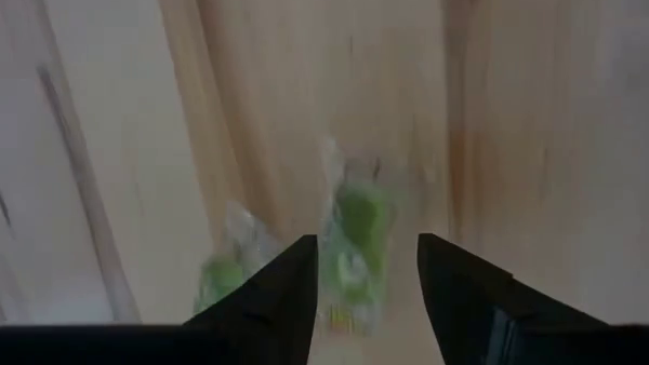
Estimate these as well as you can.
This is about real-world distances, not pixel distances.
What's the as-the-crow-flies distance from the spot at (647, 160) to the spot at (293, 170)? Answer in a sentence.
The spot at (647, 160) and the spot at (293, 170) are 12 cm apart.
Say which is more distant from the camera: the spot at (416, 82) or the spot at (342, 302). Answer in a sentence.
Of the spot at (416, 82) and the spot at (342, 302), the more distant from the viewpoint is the spot at (342, 302).
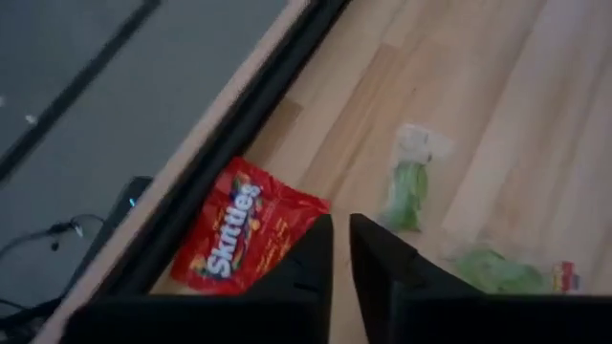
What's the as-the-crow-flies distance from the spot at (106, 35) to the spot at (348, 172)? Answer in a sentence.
The spot at (106, 35) and the spot at (348, 172) are 145 cm apart.
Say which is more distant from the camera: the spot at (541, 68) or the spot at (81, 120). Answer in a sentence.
Of the spot at (541, 68) and the spot at (81, 120), the more distant from the viewpoint is the spot at (81, 120).
